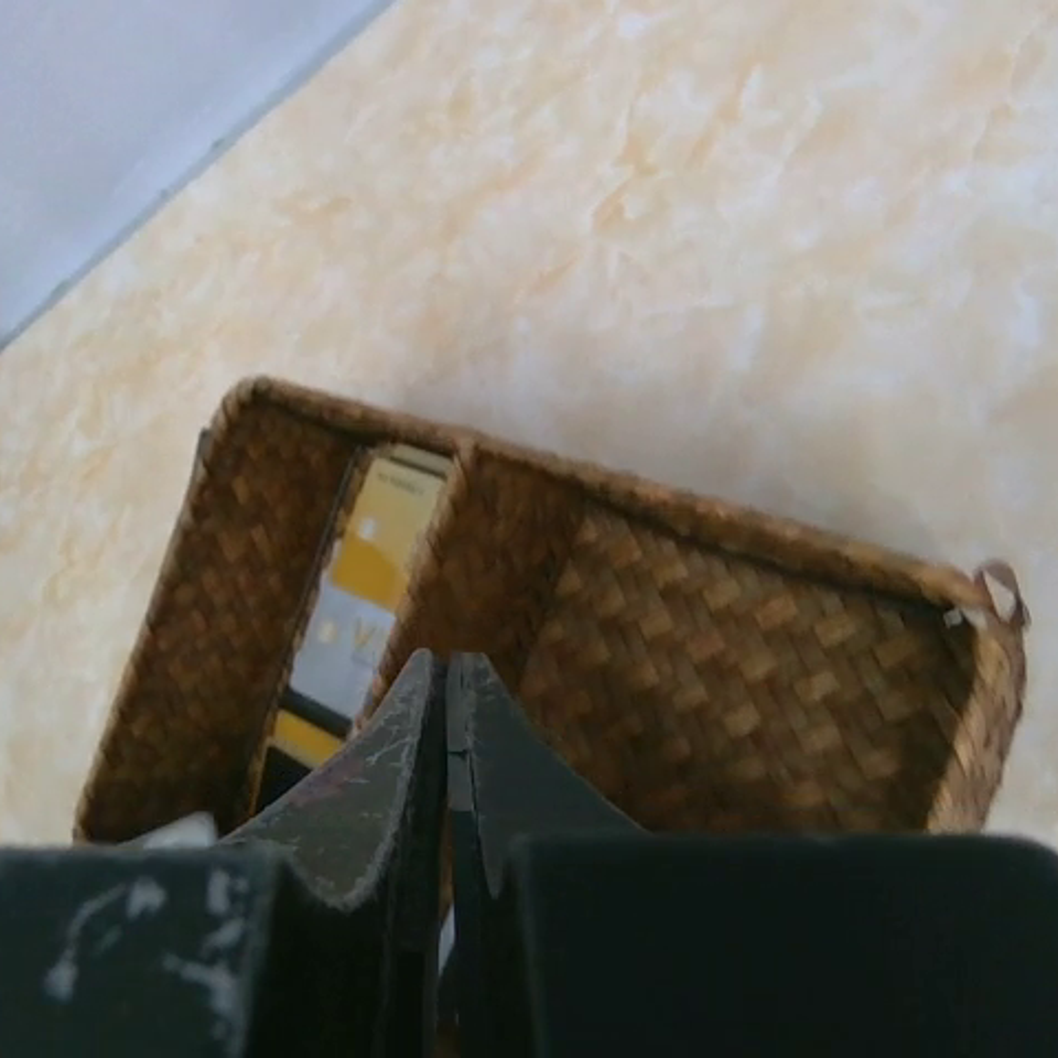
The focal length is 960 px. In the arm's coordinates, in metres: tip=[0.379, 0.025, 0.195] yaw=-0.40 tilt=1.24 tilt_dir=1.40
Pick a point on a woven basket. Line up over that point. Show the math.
Woven basket: at (761, 671)
Spot straight below the gripper: (782, 746)
Gap right in the picture: about -0.004 m
Gap up in the picture: about 0.023 m
Picture right, in the arm's axes = (cos(yaw), sin(yaw)) = (cos(-0.40), sin(-0.40)) = (0.921, -0.389)
Picture up, in the arm's axes = (-sin(yaw), cos(yaw)) = (0.389, 0.921)
Move = gap right * picture right + gap up * picture up = -0.004 * (0.921, -0.389) + 0.023 * (0.389, 0.921) = (0.005, 0.023) m
Goal = tip + move = (0.379, 0.025) + (0.005, 0.023) = (0.384, 0.048) m
Distance to move = sqrt(0.005^2 + 0.023^2) = 0.024 m
Lined up to begin with (within 0.02 m)? 0.024 >= 0.02, so no
